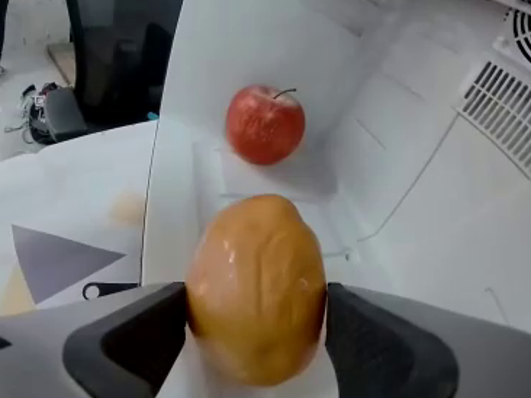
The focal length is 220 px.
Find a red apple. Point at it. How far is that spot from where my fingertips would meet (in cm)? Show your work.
Where the fingertips would meet: pixel (240, 279), depth: about 10.7 cm
Red apple: pixel (267, 125), depth: about 19.4 cm
Forward = object depth - fingertip depth = 19.4 - 10.7 = 8.7 cm
Right of the fingertips: about 1.9 cm
Down from the fingertips: about -9.8 cm
Distance = sqrt(forward^2 + right^2 + down^2) = sqrt(8.7^2 + 1.9^2 + (-9.8)^2) = 13.2 cm
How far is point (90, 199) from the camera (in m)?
0.196
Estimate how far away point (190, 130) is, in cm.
23.9
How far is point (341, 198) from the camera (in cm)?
24.2
